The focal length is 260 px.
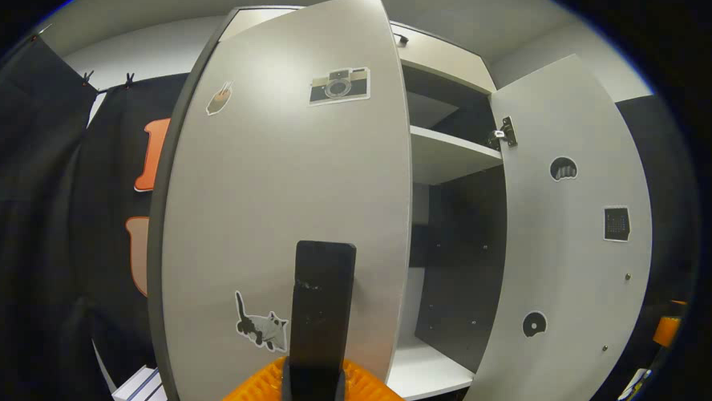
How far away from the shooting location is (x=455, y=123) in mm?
532

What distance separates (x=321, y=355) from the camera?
0.106 metres

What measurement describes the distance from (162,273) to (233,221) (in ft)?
0.378

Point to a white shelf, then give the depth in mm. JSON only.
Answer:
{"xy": [450, 155], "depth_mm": 428}

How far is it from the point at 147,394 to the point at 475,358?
592mm

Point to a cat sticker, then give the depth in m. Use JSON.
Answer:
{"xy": [263, 329], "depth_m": 0.162}

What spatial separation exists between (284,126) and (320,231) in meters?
0.103

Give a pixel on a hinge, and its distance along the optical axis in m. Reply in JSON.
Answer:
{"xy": [502, 133], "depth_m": 0.389}

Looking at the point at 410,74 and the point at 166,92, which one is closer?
the point at 410,74

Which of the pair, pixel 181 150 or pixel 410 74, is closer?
pixel 181 150

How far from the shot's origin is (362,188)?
173 mm

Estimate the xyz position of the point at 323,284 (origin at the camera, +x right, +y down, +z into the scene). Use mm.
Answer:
(-15, 46, 117)

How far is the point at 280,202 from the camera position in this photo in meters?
0.183

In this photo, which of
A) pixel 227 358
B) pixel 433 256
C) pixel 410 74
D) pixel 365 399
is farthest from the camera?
pixel 433 256

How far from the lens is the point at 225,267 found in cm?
18.1

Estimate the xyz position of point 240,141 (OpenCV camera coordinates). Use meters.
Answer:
(-0.097, -0.062, 0.203)

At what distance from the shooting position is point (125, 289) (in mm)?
506

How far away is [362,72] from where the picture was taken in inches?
7.86

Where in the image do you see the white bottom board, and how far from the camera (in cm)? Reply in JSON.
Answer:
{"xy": [428, 368], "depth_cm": 39.1}

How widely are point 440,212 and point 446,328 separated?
31.0cm

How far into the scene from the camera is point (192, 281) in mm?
186
